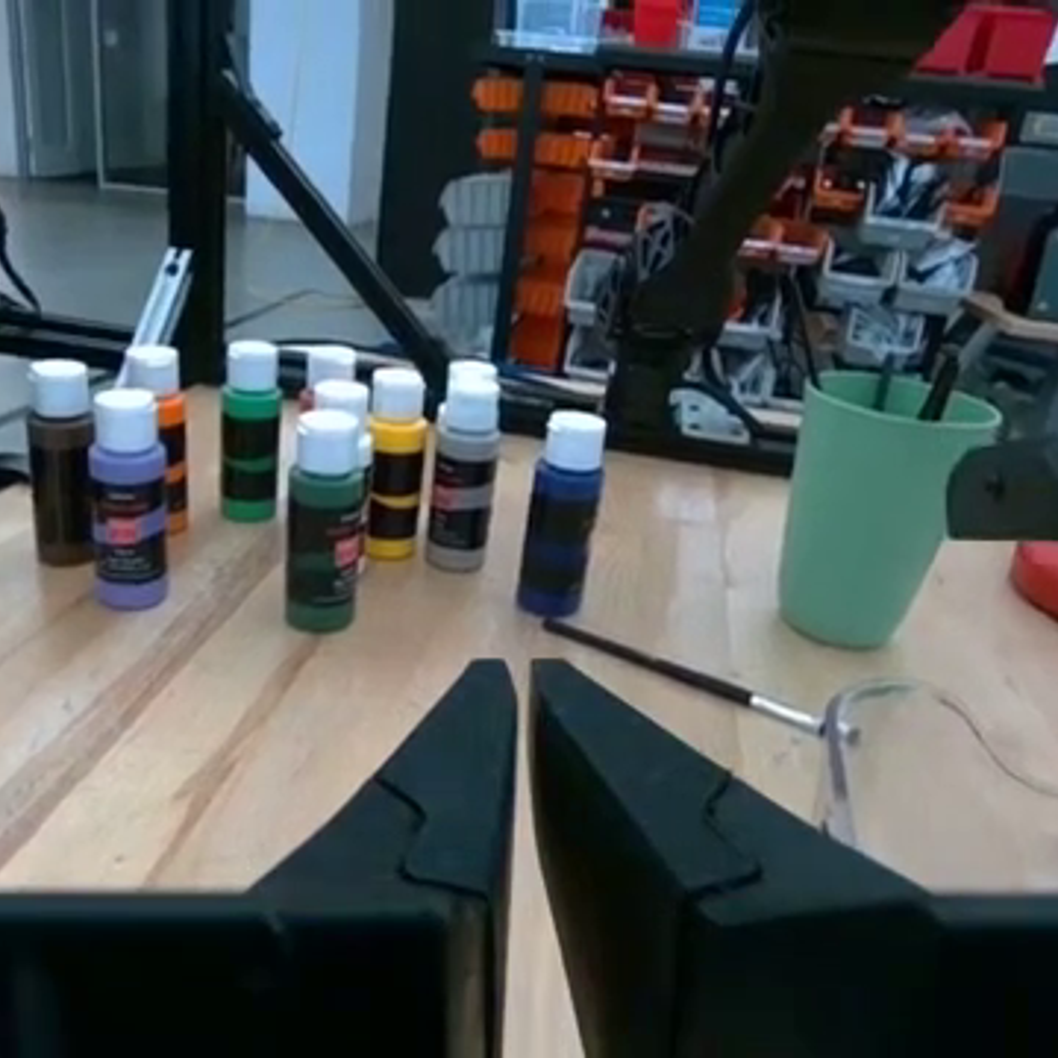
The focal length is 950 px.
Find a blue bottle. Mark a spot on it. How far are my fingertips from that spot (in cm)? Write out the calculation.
Where the fingertips would meet: pixel (513, 697), depth ≈ 10.9 cm
Blue bottle: pixel (565, 504), depth ≈ 44.9 cm
Ahead = object depth - fingertip depth = 44.9 - 10.9 = 34.0 cm
Right of the fingertips ≈ 5.8 cm
Down from the fingertips ≈ -3.3 cm
Straight-line distance = √(ahead² + right² + down²) = √(34.0² + 5.8² + (-3.3)²) = 34.6 cm
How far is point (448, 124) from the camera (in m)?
3.920
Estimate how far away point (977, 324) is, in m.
2.046
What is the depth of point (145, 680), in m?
0.398
